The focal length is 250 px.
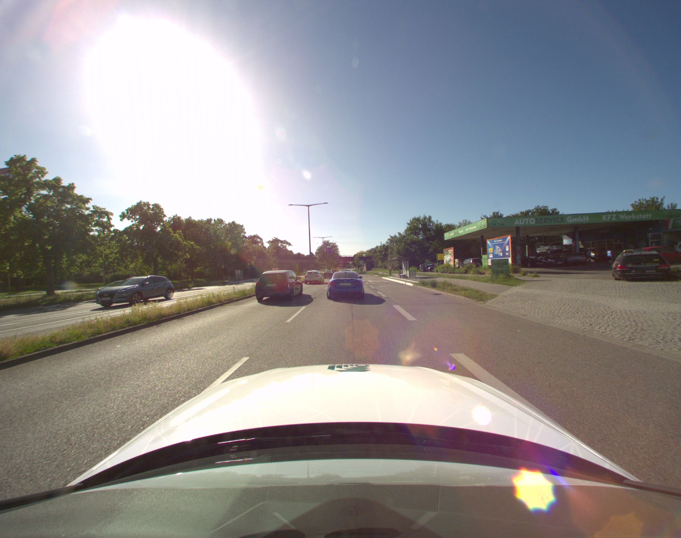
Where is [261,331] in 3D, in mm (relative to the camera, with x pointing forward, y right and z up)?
(6482, -2142, -1606)

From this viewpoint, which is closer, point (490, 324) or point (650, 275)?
point (490, 324)

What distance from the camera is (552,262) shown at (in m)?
26.1

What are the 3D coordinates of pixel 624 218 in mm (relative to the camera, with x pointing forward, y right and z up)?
(27219, 29871, 5130)

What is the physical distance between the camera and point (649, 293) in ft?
30.0

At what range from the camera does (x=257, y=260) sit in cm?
7083

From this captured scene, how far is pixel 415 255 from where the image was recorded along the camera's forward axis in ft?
195

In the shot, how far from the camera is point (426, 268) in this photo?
49.9 meters

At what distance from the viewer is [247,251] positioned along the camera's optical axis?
58921 mm

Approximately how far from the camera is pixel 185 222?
2047 inches

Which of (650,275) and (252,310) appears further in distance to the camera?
(650,275)

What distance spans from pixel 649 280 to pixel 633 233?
26.8 metres

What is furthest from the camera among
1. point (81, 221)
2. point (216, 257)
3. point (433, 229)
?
point (433, 229)

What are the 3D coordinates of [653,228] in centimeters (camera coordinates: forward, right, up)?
(2828, 3415, 427)

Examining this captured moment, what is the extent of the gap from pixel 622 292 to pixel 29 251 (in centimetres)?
3831

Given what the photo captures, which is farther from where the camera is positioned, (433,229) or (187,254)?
(433,229)

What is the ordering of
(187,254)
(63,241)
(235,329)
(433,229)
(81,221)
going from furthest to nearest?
(433,229)
(187,254)
(81,221)
(63,241)
(235,329)

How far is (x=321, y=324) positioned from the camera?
7.21 m

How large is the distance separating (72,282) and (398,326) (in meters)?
64.9

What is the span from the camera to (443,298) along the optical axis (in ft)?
41.8

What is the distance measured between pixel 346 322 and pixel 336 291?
4547 millimetres

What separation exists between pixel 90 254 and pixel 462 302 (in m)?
30.8

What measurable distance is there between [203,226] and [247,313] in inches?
2161
